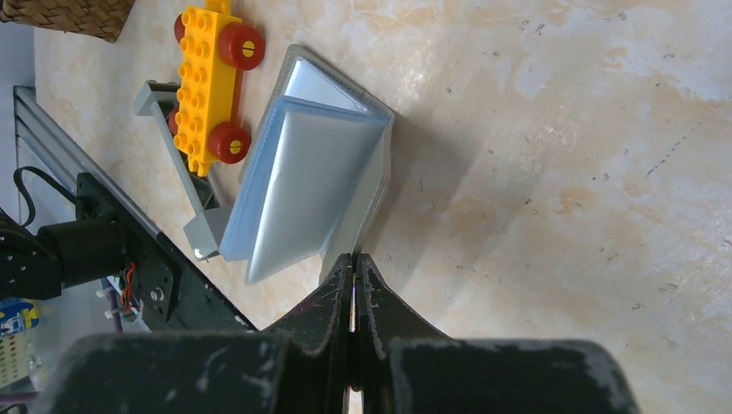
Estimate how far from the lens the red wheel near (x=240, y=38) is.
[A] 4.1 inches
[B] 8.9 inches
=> B
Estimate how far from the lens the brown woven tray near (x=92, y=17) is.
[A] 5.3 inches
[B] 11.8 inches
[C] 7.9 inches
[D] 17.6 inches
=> B
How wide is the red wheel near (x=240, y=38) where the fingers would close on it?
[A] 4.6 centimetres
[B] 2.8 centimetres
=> B
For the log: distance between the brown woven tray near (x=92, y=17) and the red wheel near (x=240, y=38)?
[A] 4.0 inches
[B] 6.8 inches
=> B
